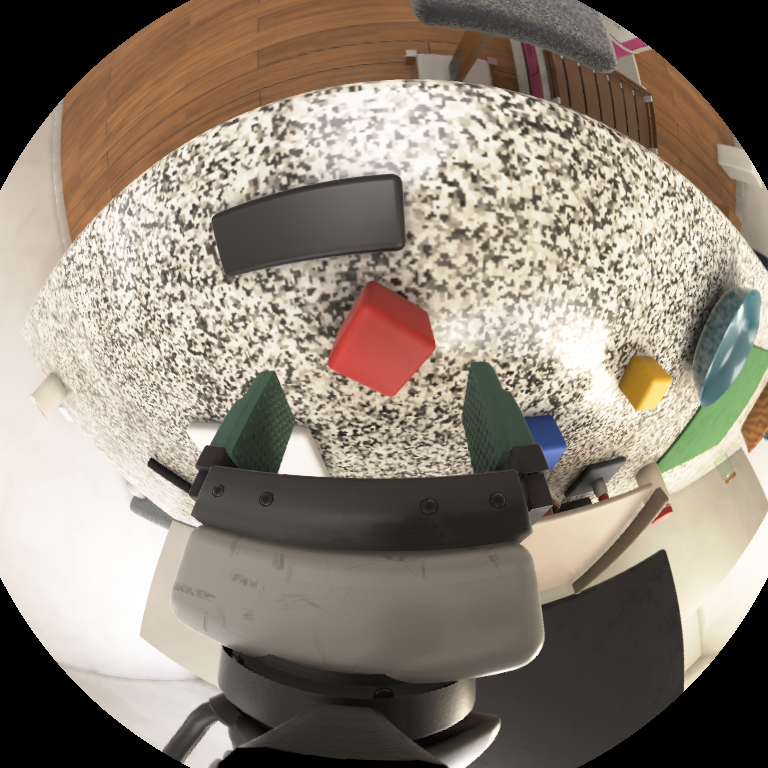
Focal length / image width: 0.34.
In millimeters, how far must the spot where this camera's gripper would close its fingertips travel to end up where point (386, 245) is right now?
89

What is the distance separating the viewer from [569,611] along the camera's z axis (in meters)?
0.265

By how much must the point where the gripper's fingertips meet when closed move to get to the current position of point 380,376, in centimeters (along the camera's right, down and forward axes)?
(0.4, -1.0, 2.5)

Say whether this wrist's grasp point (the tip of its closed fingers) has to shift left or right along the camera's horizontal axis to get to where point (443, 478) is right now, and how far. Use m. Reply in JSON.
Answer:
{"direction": "right", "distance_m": 0.022}

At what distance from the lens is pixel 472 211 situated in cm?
13.2

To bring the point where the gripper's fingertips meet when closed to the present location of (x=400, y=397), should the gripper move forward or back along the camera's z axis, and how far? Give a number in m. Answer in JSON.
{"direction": "forward", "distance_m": 0.103}

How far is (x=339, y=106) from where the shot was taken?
89 mm

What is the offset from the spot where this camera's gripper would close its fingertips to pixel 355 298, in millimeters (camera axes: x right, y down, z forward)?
(-14, -66, 45)

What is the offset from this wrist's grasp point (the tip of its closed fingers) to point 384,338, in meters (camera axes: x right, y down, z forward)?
(0.006, -0.030, 0.008)

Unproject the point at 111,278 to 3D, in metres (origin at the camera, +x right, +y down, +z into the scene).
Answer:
(-0.288, -0.112, 0.147)

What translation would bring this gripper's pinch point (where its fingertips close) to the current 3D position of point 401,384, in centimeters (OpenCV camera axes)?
(1.7, -0.5, 2.9)

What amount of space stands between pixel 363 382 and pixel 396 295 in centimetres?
6.1

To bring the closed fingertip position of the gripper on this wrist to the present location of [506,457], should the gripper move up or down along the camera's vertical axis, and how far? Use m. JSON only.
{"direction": "down", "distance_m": 0.019}

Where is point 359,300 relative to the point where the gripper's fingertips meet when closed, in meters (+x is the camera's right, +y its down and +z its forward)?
(-0.009, -0.055, 0.017)

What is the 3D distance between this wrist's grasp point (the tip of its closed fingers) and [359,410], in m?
0.119

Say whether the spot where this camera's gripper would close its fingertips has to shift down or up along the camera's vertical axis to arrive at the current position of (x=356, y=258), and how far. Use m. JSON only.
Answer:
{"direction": "up", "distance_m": 0.089}

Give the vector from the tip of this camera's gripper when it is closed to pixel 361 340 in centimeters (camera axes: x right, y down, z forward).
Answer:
(-0.6, -3.0, 1.0)

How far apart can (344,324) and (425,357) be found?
57 mm

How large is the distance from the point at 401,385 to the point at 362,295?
6.0 centimetres

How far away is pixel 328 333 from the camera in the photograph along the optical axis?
19.5 centimetres
